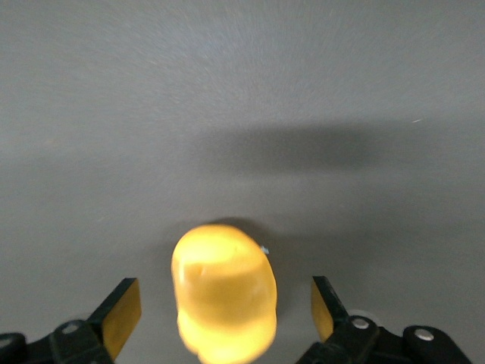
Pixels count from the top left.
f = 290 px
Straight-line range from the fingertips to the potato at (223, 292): 0.005 metres.
